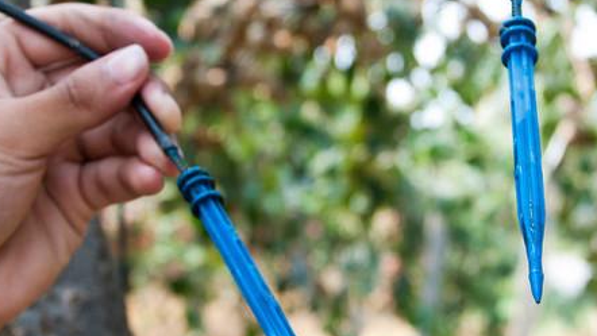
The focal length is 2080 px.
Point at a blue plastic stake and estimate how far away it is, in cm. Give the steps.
Position in the image: (527, 142)
Endpoints: (517, 15), (536, 304)
Span in the image = sqrt((536 - 517)^2 + (304 - 15)^2) = 290 px
Physical span ≈ 14.0 cm
Distance = focal length * physical span / span in the image = 2080 * 14.0 / 290 = 100.4 cm
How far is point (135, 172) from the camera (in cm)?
130.7
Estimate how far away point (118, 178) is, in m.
1.319
